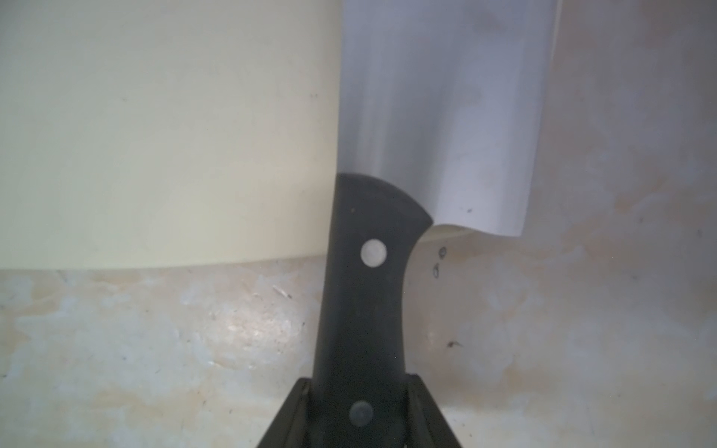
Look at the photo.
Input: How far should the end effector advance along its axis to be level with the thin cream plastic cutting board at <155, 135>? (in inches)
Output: about 1.1 inches
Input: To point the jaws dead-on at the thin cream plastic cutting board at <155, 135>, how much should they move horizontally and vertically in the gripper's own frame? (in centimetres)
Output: left: 7.1 centimetres, then up: 7.7 centimetres
